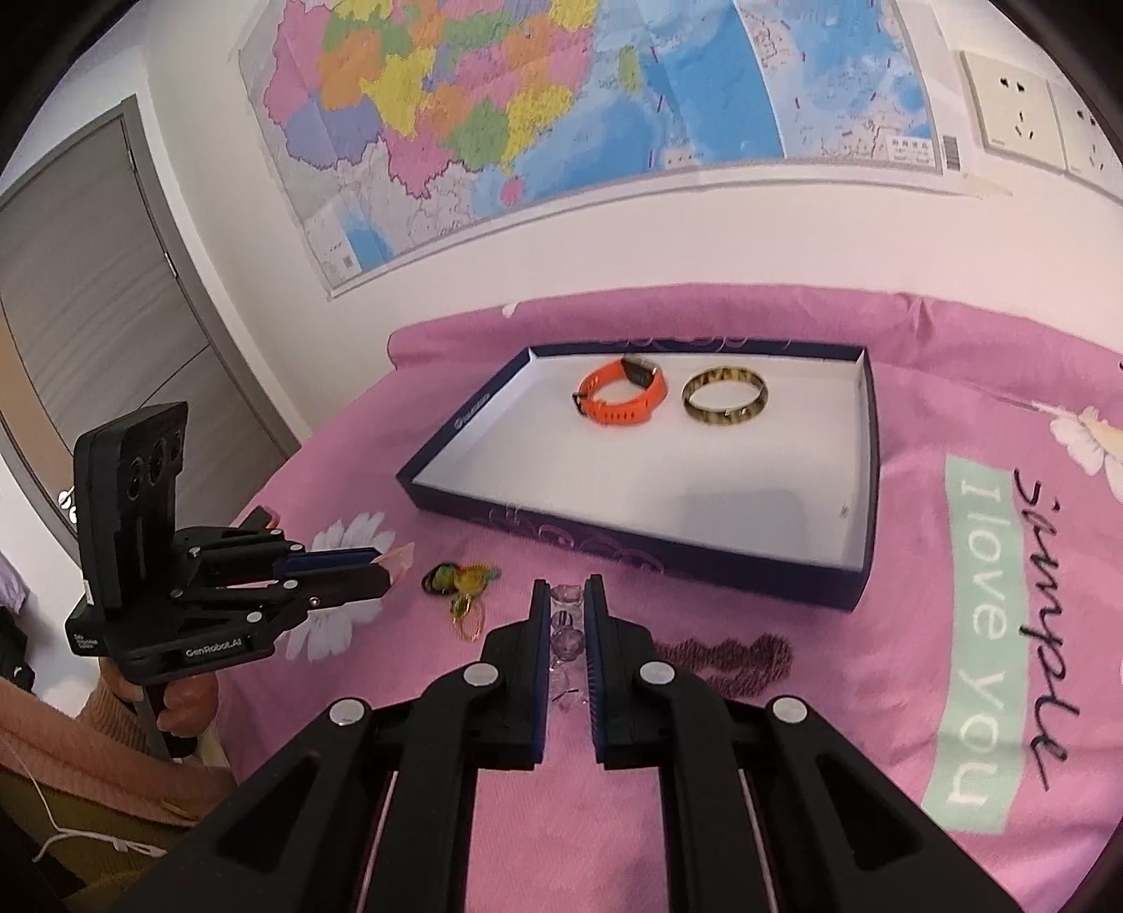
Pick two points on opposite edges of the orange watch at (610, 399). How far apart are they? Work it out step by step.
Real span ≈ 6.6 cm
Endpoints: (582, 414), (663, 374)
Span in pixels = √((663 − 582)² + (414 − 374)²) = 90 px
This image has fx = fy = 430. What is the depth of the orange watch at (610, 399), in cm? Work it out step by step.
Distance = focal length × real span ÷ span in pixels = 430 × 6.6 ÷ 90 = 31.5 cm
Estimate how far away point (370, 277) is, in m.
0.599
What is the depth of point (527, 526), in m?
0.240
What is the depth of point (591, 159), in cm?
31.6
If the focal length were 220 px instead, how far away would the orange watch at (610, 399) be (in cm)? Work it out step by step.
Distance = focal length × real span ÷ span in pixels = 220 × 6.6 ÷ 90 = 16.1 cm
